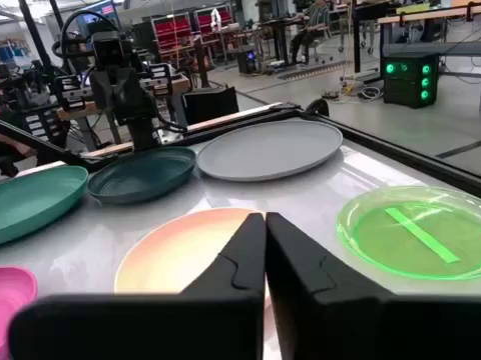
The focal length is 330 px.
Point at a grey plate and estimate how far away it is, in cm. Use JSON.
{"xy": [265, 151], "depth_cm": 59.5}
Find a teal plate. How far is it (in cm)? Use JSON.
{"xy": [22, 204], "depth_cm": 60.7}
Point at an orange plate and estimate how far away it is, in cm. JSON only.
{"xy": [173, 254], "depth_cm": 38.2}
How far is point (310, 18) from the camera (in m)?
4.683
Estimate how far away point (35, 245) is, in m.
0.473
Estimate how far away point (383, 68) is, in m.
3.418
